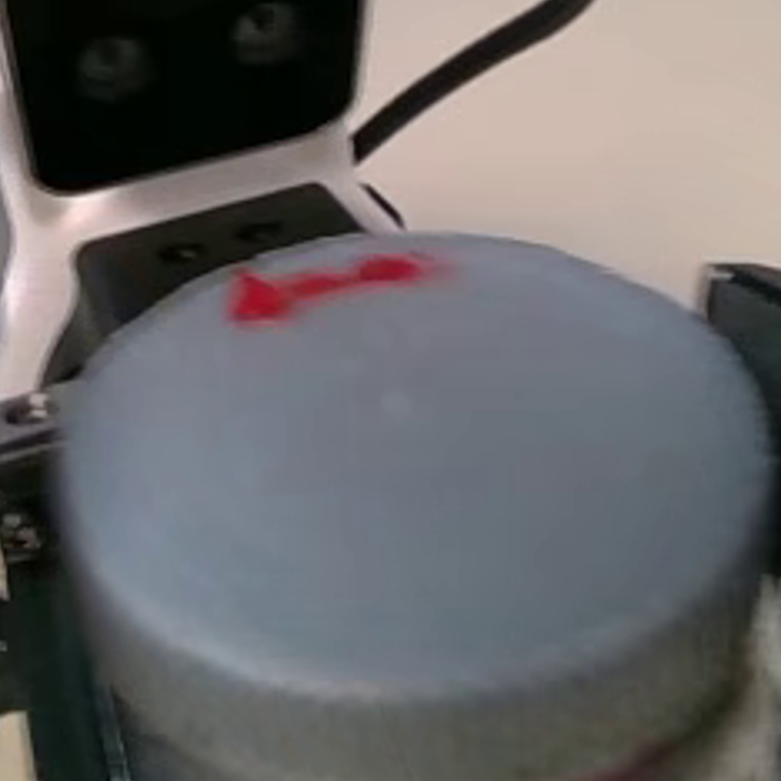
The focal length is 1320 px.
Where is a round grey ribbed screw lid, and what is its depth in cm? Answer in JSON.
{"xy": [418, 502], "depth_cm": 8.1}
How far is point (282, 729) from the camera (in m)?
0.074
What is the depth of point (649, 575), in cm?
7.5
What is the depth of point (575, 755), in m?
0.074
